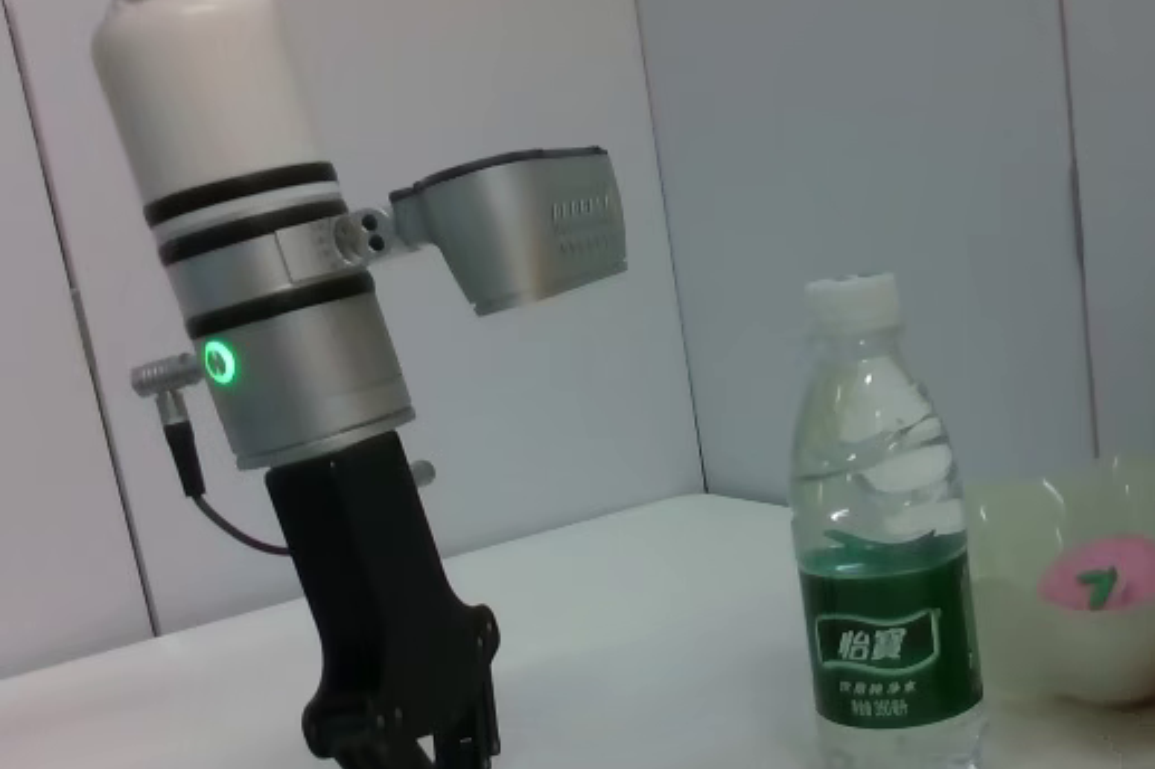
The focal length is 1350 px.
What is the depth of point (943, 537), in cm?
44.5
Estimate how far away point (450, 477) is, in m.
0.932
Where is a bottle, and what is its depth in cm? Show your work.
Pixel: (876, 490)
Edge pixels: (795, 549), (964, 531)
Apparent span = √((964 − 795)² + (549 − 531)²) = 170 px
Physical span ≈ 5.7 cm
Depth = focal length × physical span ÷ apparent span = 1350 × 5.7 ÷ 170 = 45.3 cm
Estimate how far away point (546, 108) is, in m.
0.936
